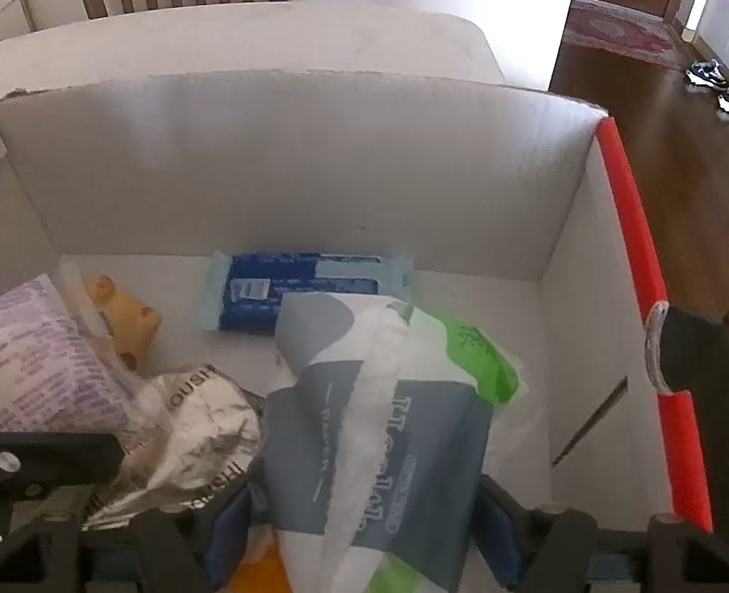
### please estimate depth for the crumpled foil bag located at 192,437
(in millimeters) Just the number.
166

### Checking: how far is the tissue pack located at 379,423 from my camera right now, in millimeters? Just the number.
109

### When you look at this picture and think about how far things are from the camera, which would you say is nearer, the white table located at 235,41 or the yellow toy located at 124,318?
yellow toy

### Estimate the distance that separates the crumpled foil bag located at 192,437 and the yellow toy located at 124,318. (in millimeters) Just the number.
68

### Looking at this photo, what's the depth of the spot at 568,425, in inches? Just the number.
7.8

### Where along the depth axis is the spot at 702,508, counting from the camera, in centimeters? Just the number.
9.9

